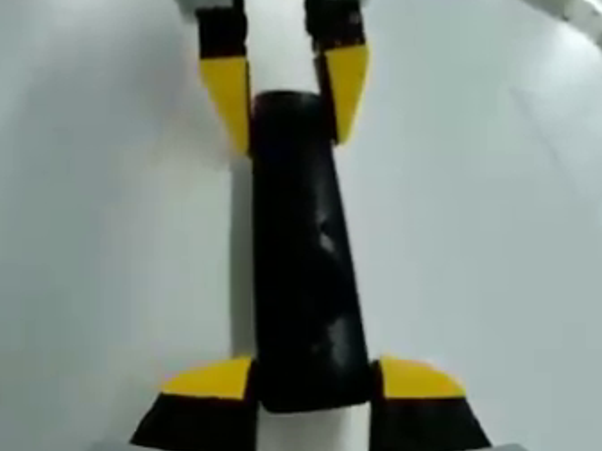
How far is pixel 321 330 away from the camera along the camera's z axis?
12.1cm

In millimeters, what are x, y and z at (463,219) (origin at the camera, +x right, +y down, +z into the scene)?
(95, -2, 210)

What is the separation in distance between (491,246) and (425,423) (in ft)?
0.51

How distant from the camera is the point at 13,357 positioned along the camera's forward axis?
11.2 centimetres

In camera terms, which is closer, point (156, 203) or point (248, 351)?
point (248, 351)

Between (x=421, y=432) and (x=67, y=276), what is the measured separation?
0.14m

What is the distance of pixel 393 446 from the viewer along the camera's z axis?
6.8cm

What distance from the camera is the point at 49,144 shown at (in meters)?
0.17

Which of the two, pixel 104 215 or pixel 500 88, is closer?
pixel 104 215

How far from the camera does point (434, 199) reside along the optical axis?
0.696ft

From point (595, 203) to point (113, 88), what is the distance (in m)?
0.39

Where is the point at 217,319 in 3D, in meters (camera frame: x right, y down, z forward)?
(-0.033, 0.038, 0.147)

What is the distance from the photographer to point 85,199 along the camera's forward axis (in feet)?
0.52

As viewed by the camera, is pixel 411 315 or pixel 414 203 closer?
pixel 411 315

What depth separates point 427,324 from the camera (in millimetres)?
167

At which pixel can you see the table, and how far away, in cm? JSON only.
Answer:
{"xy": [4, 253], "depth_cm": 13.2}

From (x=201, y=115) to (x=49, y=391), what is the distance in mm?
162

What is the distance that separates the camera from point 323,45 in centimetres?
15.4
